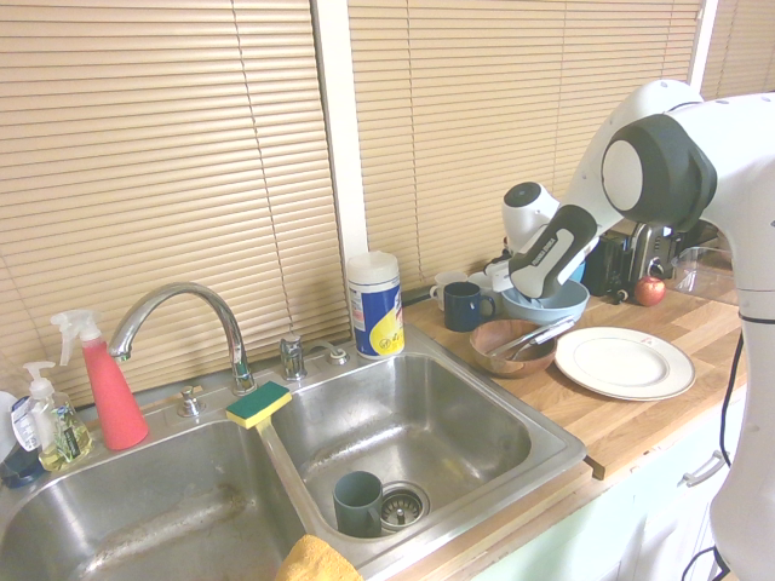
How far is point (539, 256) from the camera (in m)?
0.753
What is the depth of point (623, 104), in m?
0.543
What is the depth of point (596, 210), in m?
0.640
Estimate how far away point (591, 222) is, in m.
0.649
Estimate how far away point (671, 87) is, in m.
0.516
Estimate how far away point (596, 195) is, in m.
0.630
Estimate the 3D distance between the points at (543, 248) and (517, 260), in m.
0.082
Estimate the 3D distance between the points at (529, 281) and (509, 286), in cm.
23.3
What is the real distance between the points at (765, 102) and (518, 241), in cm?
49.3
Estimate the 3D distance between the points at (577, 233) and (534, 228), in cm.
20.5
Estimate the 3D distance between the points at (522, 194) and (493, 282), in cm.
22.9
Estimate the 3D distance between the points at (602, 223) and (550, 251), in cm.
9.6
